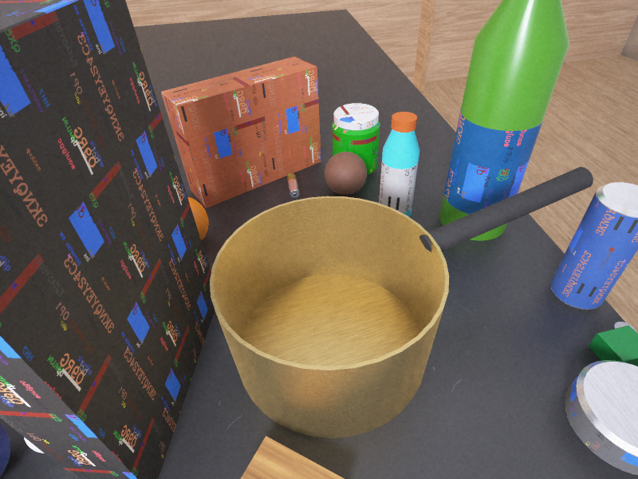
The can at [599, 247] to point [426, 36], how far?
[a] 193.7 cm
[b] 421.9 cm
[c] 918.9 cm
[a] 193.7 cm
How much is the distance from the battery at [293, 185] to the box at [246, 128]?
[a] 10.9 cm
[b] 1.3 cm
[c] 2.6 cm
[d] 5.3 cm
[a] 10.9 cm
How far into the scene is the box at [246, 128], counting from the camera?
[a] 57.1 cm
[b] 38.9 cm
[a] 57.1 cm
